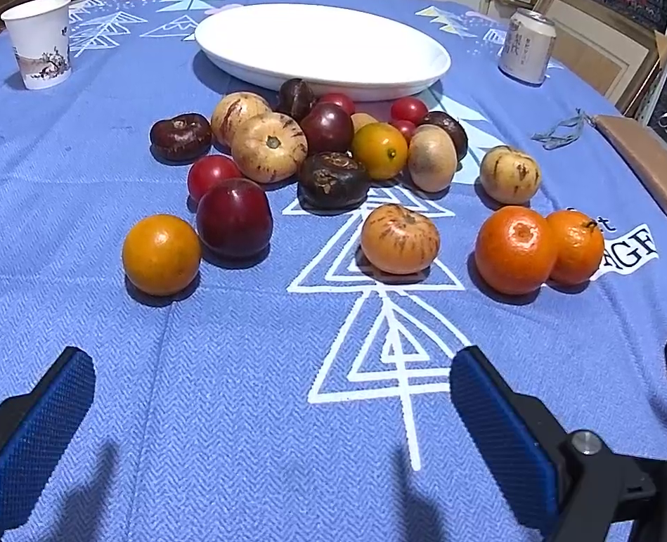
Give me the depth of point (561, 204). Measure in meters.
I'd say 0.293 m.
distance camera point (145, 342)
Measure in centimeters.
The camera is 17.3 cm from point (145, 342).
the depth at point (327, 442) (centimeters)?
The camera is 15.6 cm from point (327, 442).
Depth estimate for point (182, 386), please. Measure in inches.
Roughly 6.4 in.
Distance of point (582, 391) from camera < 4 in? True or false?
false
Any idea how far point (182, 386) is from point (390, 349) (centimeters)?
Close to 8.9 cm.
